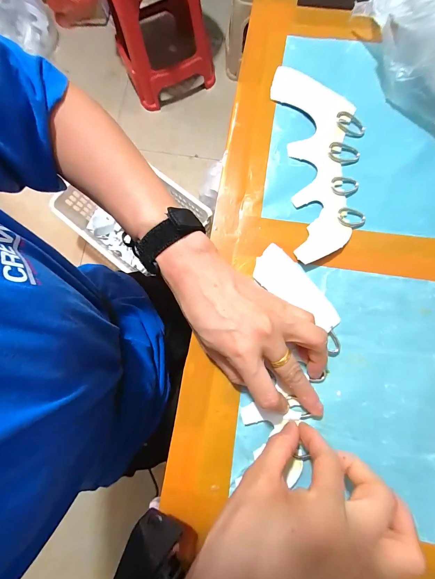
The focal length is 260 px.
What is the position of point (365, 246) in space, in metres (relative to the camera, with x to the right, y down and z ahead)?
(0.147, -0.042, 0.260)

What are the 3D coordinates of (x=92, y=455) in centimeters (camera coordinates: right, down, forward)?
(-12.0, 15.8, 25.2)

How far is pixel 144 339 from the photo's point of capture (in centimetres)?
40.0

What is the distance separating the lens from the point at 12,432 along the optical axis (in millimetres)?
160

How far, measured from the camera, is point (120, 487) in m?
0.927

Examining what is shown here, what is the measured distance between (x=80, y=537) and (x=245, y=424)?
1.080 meters

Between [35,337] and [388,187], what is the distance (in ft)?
1.124

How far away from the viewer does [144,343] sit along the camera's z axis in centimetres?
39.6

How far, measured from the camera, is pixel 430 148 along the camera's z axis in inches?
10.84

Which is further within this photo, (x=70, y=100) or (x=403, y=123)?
(x=403, y=123)

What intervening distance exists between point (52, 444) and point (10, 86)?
25.9cm

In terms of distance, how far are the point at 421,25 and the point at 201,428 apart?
417mm

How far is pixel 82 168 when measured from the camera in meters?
0.229

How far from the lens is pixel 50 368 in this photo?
0.191m

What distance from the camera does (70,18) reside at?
1.212 m

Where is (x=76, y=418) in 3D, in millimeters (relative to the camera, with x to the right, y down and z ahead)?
(-114, 104, 212)

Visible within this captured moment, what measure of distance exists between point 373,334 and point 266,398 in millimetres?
127

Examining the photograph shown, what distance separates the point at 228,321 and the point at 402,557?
175mm

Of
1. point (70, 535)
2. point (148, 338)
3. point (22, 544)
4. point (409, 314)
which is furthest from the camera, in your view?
point (70, 535)

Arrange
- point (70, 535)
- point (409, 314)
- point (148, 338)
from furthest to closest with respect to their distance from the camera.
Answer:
1. point (70, 535)
2. point (148, 338)
3. point (409, 314)

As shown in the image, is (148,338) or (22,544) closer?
(22,544)

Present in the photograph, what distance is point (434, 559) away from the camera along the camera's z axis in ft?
0.707

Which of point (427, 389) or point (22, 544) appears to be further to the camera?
point (427, 389)
